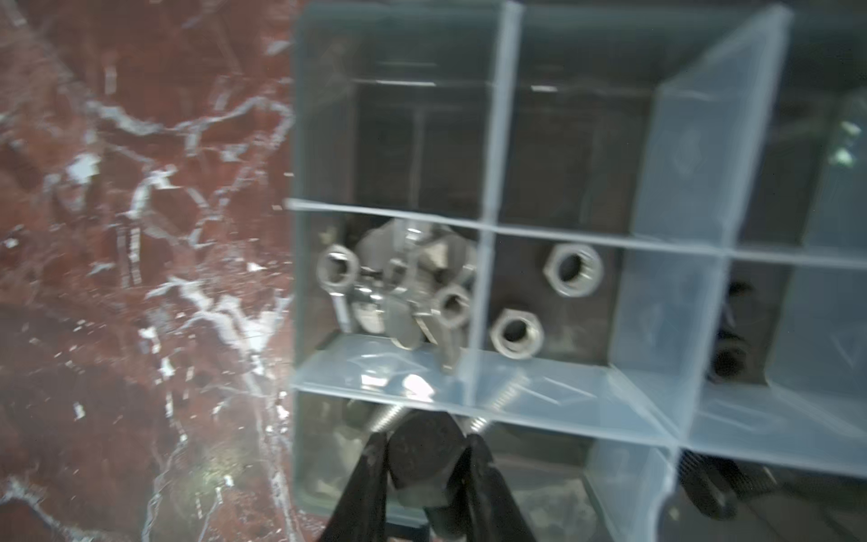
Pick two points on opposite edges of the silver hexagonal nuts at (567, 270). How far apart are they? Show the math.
True span ≈ 2.7 cm
Edges: (543, 270), (603, 270)
Apparent span = 603 − 543 = 60 px
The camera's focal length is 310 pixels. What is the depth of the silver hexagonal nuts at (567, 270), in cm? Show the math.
Distance from the camera = focal length × true span ÷ apparent span = 310 × 2.7 ÷ 60 = 13.9 cm
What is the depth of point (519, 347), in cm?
15.7
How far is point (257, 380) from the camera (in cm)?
19.2
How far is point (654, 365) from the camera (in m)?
0.12
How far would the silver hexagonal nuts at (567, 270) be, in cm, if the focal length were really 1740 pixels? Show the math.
Distance from the camera = focal length × true span ÷ apparent span = 1740 × 2.7 ÷ 60 = 78.3 cm
